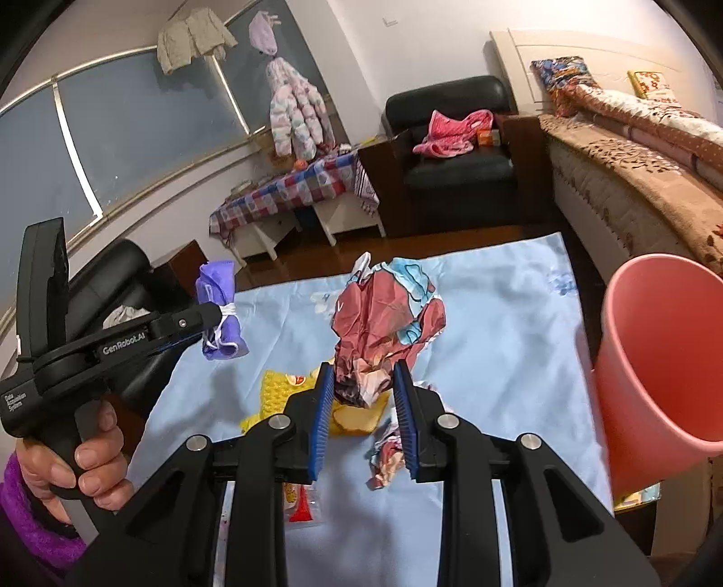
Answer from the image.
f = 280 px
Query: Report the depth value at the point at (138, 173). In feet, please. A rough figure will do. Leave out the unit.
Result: 4
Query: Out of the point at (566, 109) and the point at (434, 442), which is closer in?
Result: point at (434, 442)
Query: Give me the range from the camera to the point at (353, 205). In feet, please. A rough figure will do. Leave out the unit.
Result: 5
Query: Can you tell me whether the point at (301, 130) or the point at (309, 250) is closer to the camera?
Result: point at (301, 130)
